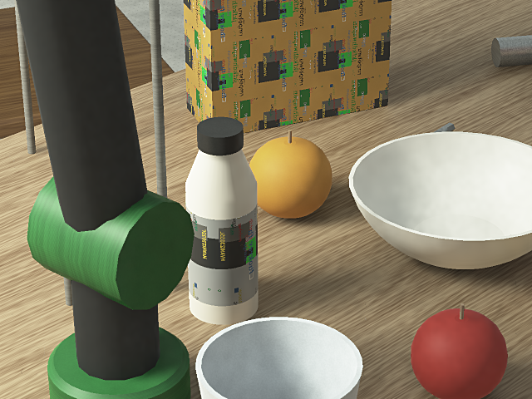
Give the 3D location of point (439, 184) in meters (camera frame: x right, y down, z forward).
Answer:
(0.132, -0.011, 1.189)

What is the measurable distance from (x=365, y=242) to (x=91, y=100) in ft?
1.192

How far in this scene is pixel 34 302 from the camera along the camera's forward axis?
1079 millimetres

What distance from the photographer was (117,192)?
0.875 metres

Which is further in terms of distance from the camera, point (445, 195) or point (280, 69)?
point (280, 69)

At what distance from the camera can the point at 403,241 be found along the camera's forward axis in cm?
107.7

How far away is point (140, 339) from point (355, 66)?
0.456m

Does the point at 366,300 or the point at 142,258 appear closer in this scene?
the point at 142,258

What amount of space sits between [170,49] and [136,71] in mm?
1220

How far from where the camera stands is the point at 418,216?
1171mm

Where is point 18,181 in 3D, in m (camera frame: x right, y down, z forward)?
(-0.195, -0.014, 1.232)

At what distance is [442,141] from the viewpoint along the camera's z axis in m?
1.192

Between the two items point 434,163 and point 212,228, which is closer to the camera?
point 212,228

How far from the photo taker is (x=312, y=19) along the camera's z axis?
127.8cm

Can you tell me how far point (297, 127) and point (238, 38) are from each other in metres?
0.100

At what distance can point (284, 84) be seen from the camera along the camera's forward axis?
1.296 meters

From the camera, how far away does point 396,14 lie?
5.008 ft
